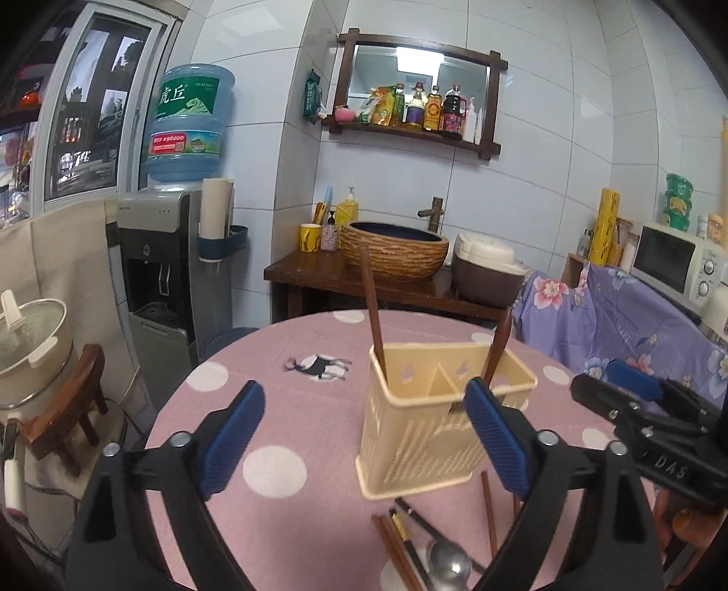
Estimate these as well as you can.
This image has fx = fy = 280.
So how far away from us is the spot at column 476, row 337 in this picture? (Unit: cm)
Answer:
60.8
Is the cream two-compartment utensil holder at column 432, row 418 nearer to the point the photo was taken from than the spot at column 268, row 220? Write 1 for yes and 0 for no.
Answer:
1
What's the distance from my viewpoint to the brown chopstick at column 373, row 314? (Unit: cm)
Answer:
21.0
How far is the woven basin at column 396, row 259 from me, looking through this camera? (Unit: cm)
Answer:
82.4
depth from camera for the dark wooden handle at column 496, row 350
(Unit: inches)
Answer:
9.9
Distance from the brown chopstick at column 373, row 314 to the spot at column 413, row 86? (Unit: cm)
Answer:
120.0
